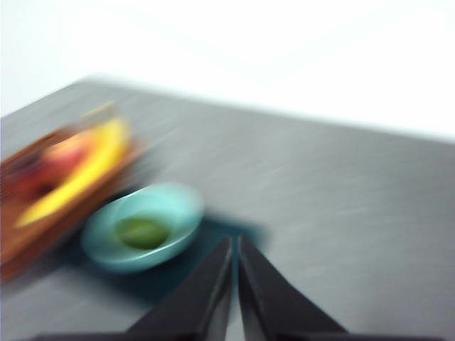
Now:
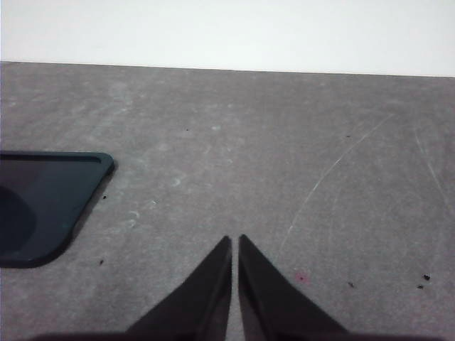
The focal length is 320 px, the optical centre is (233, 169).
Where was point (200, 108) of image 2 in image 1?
[339, 180]
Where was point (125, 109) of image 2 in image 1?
[273, 171]
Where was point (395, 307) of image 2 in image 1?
out of view
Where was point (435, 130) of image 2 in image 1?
out of view
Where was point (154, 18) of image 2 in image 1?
[310, 77]
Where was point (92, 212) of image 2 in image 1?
hidden
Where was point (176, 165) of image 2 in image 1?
[313, 251]
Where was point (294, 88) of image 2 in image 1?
[443, 167]
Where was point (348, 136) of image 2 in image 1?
out of view
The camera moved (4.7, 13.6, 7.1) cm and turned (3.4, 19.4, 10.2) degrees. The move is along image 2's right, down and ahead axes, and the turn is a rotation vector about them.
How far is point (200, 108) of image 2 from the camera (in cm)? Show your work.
Same point in image 1: (339, 180)
Lens distortion: small
Corrected for the turn = (339, 180) rotated by (-3.4, -19.4, -10.2) degrees = (230, 189)
Parallax in y = 189 - 108 = 81 px
Pixels from centre = 189 - 169 = 20 px
Depth = (focal length × move down - pixels from centre × move ahead) / parallax = (320 × 13.6 - 20 × 7.1) / 81 = (4352 - 142) / 81 = 4210 / 81 = 52.0 cm
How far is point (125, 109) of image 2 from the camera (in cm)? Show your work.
Same point in image 1: (273, 171)
Lens distortion: small
Corrected for the turn = (273, 171) rotated by (-3.4, -19.4, -10.2) degrees = (165, 193)
Parallax in y = 193 - 109 = 84 px
Pixels from centre = 193 - 169 = 24 px
Depth = (focal length × move down - pixels from centre × move ahead) / parallax = (320 × 13.6 - 24 × 7.1) / 84 = (4352 - 170.4) / 84 = 4181.6 / 84 = 49.8 cm
